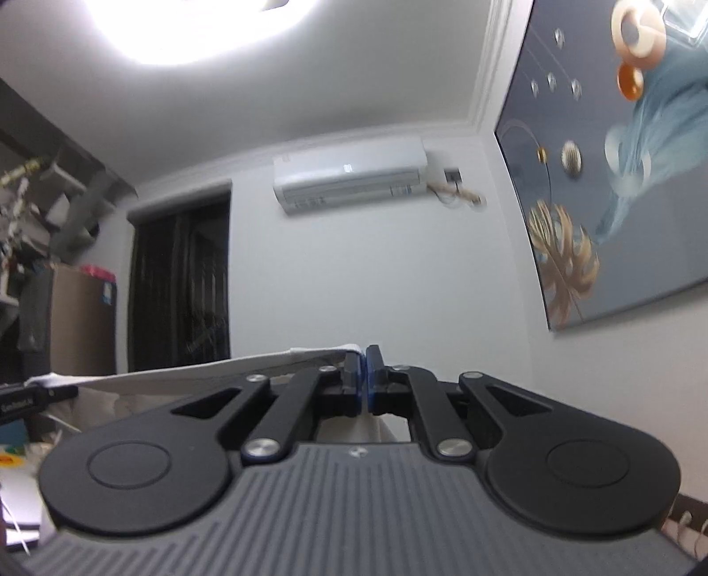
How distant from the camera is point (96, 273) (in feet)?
5.526

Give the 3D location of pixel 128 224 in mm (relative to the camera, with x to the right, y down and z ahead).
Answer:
(-1777, -397, 2049)

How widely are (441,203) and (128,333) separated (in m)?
2.229

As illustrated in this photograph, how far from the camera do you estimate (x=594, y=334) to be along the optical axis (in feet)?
2.909

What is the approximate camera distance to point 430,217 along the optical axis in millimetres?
1708

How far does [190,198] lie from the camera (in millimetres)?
1963

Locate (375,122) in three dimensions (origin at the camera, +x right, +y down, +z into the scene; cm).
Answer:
(9.2, -89.1, 176.3)

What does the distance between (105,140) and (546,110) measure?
2.271 meters

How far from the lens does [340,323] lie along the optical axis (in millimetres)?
1621

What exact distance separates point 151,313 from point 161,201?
788 millimetres

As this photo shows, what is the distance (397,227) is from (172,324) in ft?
4.983

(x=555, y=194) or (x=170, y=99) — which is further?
(x=170, y=99)

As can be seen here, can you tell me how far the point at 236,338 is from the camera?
1.682 meters

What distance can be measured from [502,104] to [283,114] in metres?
1.131

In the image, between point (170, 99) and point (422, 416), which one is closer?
point (422, 416)

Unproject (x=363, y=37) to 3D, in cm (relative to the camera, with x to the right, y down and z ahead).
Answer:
(1.8, -105.3, 118.1)

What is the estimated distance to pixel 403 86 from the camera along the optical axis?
1500mm

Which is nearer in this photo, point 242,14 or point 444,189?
point 242,14

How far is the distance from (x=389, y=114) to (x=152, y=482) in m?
1.931

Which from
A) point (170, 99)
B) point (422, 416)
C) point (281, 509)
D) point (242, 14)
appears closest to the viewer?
point (281, 509)

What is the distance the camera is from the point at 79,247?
2062 mm

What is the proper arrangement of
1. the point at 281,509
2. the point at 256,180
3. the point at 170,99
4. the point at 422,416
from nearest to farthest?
1. the point at 281,509
2. the point at 422,416
3. the point at 170,99
4. the point at 256,180

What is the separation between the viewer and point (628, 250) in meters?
0.654
